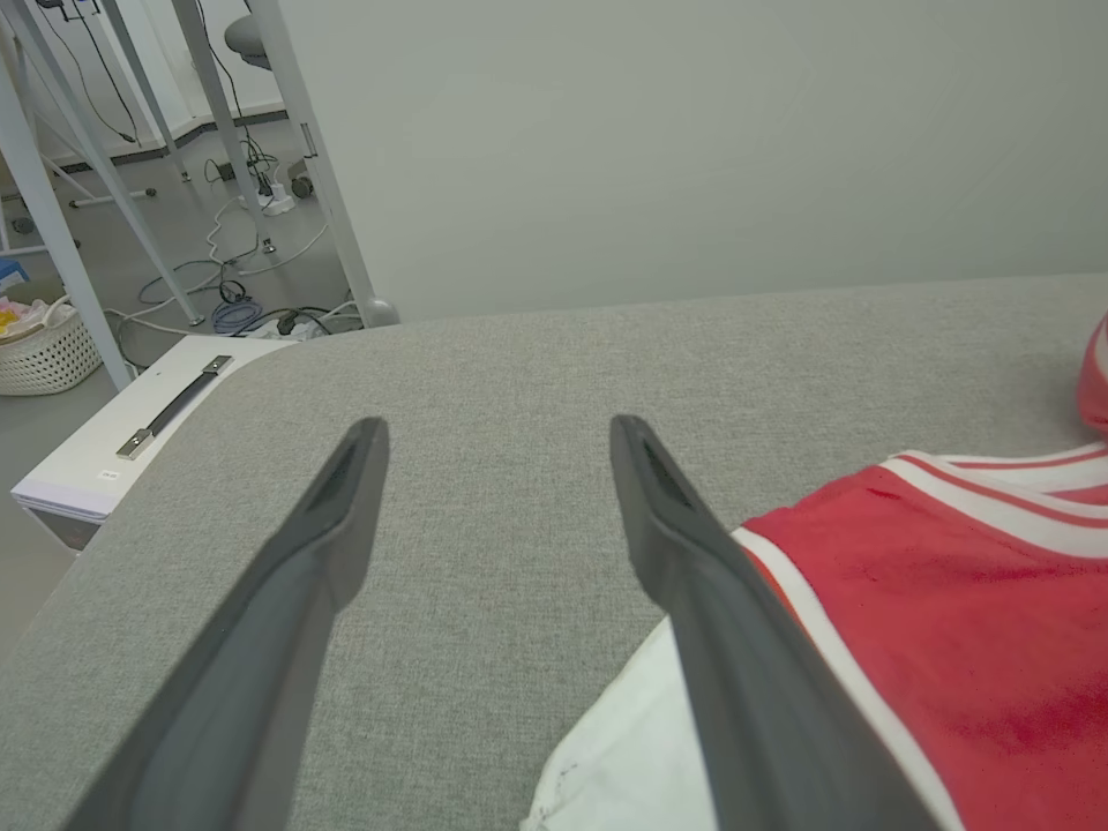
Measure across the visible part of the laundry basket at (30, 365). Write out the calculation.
Actual size ≈ 11.8 cm
Opposite edges: (20, 339), (41, 393)
Apparent size = √((41 − 20)² + (393 − 339)²) = 58 px
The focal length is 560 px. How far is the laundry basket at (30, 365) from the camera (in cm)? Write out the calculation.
Depth = focal length × actual size / apparent size = 560 × 11.8 / 58 = 113.9 cm
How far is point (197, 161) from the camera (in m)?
2.48
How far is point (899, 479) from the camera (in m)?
0.22
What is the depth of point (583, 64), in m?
0.50
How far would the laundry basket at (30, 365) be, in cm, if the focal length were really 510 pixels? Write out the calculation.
Depth = focal length × actual size / apparent size = 510 × 11.8 / 58 = 103.8 cm
